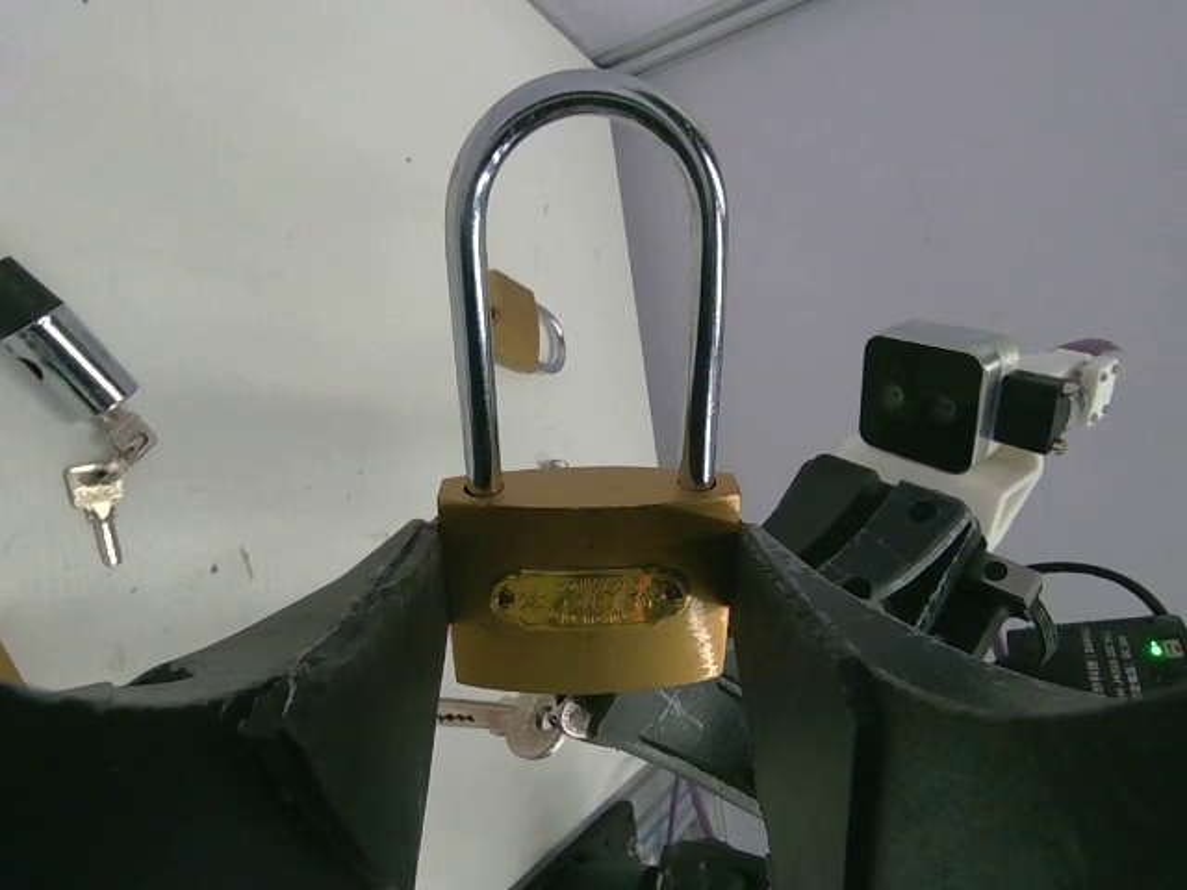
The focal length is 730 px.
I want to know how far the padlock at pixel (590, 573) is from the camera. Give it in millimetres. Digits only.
134

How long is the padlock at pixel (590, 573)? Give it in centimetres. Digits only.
11

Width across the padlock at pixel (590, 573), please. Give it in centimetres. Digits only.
5

